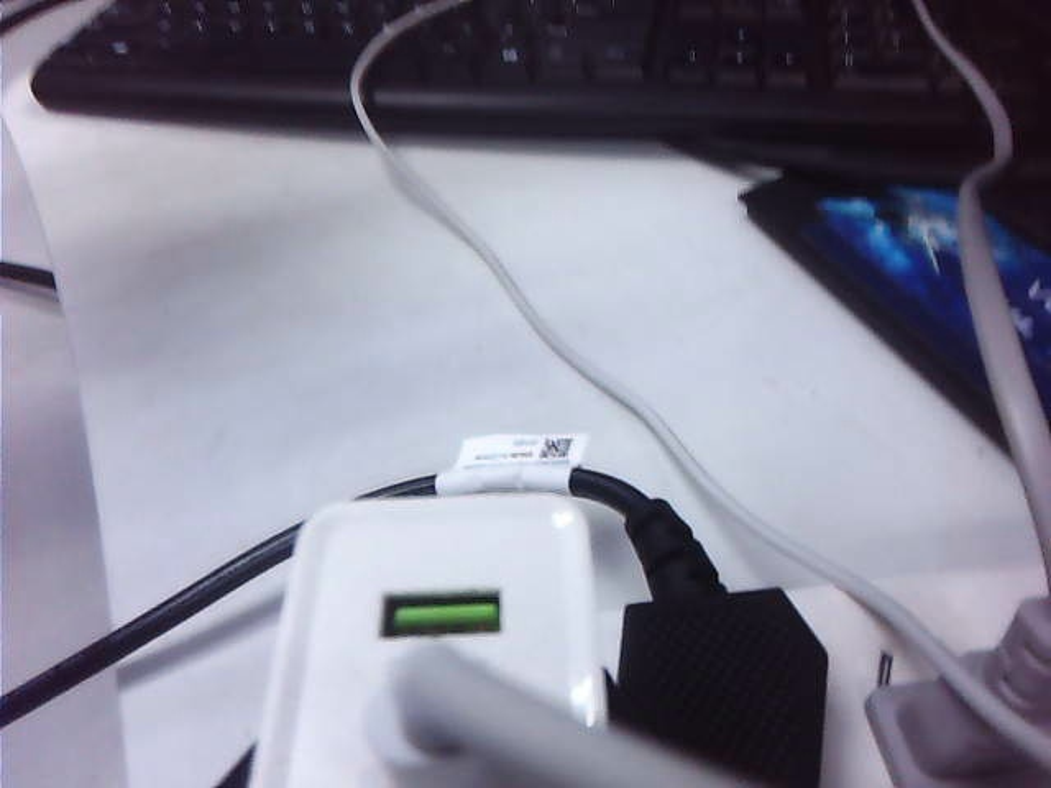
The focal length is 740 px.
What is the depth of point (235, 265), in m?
0.283
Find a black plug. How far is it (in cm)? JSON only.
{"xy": [725, 672], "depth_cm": 12.4}
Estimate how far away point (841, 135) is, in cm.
30.9
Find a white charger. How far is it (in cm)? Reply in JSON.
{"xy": [486, 575], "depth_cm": 8.2}
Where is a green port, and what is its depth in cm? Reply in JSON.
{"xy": [468, 611], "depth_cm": 7.9}
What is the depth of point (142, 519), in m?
0.208
